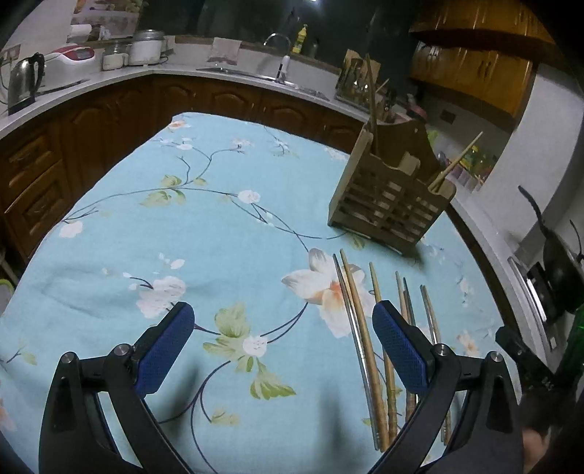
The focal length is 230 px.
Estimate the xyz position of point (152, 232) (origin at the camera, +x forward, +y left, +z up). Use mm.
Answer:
(207, 133, 7)

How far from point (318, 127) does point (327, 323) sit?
1209mm

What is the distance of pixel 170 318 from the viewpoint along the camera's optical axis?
0.090 m

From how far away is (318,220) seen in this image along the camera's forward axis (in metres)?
0.309

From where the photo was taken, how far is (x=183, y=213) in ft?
0.791

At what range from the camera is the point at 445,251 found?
1.237 ft

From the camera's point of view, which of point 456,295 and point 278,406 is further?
point 456,295

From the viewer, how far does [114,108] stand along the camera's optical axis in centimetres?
74.2

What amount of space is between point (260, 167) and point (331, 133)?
997mm

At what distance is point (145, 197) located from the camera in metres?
0.239

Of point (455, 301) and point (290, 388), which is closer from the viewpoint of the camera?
point (290, 388)

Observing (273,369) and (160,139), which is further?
(160,139)

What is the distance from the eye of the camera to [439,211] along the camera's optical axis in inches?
10.04

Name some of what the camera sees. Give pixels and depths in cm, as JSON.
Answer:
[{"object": "slatted wooden utensil holder", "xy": [391, 199], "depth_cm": 26.5}, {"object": "pale blue flowered cloth", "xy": [219, 233], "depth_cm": 23.7}]

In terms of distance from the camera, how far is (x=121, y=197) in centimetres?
22.6

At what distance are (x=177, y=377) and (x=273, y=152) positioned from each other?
0.410 metres

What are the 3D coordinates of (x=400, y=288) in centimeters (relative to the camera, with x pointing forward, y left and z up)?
(26.1, -15.7, -6.4)

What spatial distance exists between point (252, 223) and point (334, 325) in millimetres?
146
